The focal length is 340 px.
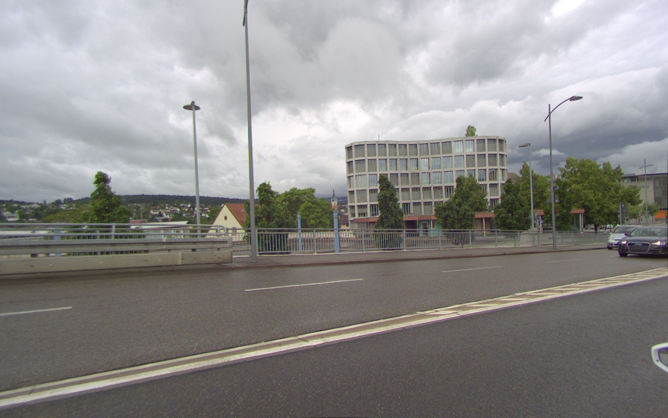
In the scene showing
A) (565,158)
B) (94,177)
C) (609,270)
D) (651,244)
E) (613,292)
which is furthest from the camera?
(565,158)

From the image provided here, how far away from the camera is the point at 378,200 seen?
1744 centimetres

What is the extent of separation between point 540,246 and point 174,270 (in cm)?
1958

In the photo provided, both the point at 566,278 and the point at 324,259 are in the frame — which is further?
the point at 324,259

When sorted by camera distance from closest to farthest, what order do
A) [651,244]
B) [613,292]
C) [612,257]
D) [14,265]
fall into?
[613,292]
[14,265]
[612,257]
[651,244]

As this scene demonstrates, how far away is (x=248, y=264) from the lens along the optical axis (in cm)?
1049

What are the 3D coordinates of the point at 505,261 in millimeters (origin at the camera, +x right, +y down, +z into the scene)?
(6087, 1717, 12350)

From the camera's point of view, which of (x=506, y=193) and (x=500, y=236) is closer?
(x=500, y=236)

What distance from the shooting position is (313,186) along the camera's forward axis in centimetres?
6108

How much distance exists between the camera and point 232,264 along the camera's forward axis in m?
10.3

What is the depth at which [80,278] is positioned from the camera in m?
8.32

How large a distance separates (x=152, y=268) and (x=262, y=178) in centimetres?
616

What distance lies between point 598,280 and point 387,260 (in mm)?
6399

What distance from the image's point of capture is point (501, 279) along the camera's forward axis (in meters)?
8.36

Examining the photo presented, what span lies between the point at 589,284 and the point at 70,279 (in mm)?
11722

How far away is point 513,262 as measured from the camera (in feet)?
38.9

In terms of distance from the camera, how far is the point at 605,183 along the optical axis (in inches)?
1974

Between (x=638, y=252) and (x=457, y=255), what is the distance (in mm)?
9887

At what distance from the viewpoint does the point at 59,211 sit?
50.6 metres

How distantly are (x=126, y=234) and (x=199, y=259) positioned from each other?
2.98 meters

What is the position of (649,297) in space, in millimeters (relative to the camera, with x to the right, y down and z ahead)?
(5878, 1543, 6426)

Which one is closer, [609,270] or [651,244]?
[609,270]

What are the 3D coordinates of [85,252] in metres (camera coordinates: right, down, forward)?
(-7.70, 1.19, 10.51)
